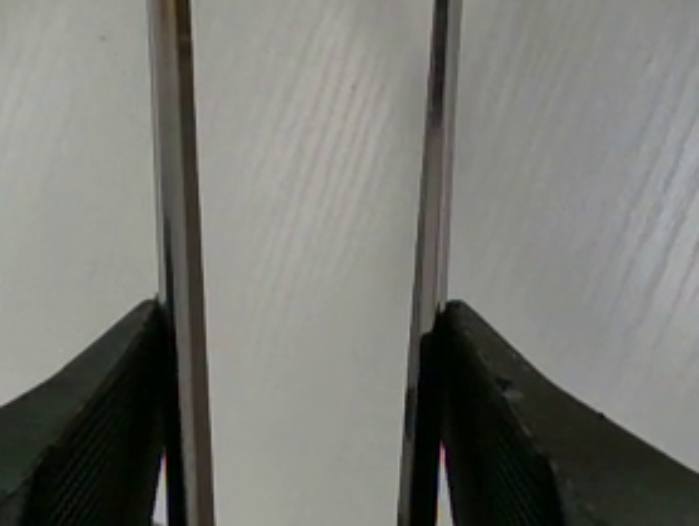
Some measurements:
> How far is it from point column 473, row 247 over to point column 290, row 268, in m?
0.051 metres.
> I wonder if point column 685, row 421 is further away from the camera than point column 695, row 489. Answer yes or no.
Yes.
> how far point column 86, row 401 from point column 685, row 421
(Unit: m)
0.205 metres.
